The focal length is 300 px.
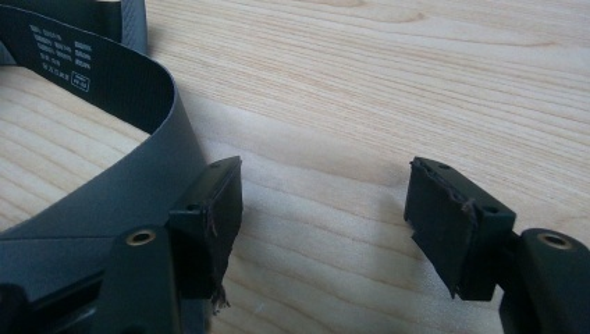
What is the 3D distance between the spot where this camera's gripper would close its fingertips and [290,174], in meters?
0.012

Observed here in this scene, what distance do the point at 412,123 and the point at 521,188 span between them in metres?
0.047

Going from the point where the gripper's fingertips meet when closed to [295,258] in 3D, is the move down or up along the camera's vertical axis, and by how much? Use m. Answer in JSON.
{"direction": "down", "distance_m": 0.024}

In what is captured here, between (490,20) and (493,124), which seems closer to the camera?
(493,124)

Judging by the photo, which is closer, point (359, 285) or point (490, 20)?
point (359, 285)

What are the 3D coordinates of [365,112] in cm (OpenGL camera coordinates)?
(3.1, 2.4, -13.2)

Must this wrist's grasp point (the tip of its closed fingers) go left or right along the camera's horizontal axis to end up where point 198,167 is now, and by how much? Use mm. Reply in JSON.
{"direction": "left", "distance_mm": 40}

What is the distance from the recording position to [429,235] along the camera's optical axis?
3.19 inches

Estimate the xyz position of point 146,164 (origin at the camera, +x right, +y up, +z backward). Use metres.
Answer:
(-0.039, 0.000, -0.080)

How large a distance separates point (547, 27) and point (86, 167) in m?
0.232

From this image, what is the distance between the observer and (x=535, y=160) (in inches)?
4.72

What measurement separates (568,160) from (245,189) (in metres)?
0.128

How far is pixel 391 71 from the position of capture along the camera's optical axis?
14.4cm

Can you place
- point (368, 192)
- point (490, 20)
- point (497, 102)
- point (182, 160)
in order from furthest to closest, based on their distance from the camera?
point (490, 20), point (497, 102), point (368, 192), point (182, 160)

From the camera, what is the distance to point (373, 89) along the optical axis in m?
0.138

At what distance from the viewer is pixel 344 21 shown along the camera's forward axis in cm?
16.2

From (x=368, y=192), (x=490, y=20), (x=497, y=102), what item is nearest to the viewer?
(x=368, y=192)

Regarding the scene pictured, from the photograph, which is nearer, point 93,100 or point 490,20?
point 93,100

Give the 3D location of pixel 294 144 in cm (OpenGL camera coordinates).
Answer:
(0.0, 0.9, -12.4)

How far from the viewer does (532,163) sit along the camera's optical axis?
119 mm

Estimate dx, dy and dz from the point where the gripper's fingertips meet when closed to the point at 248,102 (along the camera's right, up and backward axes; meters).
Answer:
(-0.029, 0.035, -0.022)

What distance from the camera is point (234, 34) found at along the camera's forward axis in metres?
0.158

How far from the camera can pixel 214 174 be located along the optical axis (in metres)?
0.080

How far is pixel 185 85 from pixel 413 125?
0.104 m

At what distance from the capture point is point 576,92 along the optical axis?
0.137 metres

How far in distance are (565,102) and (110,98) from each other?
20.0 centimetres

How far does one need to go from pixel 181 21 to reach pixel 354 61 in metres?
0.095
